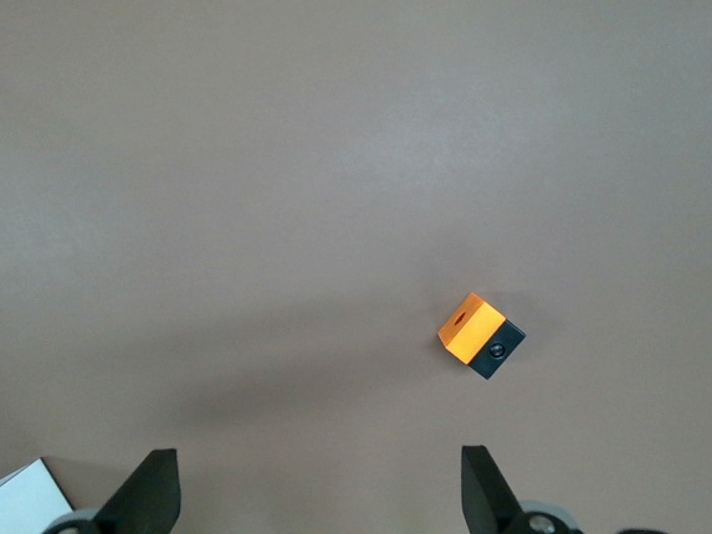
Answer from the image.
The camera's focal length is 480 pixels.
Need depth of the spot at pixel x=431, y=263 from the camera. A rough figure will do.

The distance between the lens and the spot at pixel x=431, y=263 is 62 centimetres.

How far from the camera would you say the spot at pixel x=214, y=431 is? A rough figure will do.

The spot at pixel x=214, y=431 is at a depth of 66 centimetres.

What's the straight distance from the spot at pixel x=554, y=426 over to the spot at pixel x=178, y=41? A rough figure will do.

The segment joining the spot at pixel x=554, y=426 and the spot at pixel x=178, y=41 has a length of 70 centimetres.

Where along the depth axis is the spot at pixel x=375, y=486, counting from the camera? A rough figure will do.

From the viewpoint of this photo, the spot at pixel x=375, y=486 is 66 centimetres away.

what depth is the spot at pixel x=404, y=248 at
A rough figure will do.

The camera is separated from the spot at pixel x=404, y=248 by 62 centimetres.

What is the depth value of the spot at pixel x=554, y=426? A rough figure will do.

The picture puts the spot at pixel x=554, y=426 at a depth of 64 centimetres.

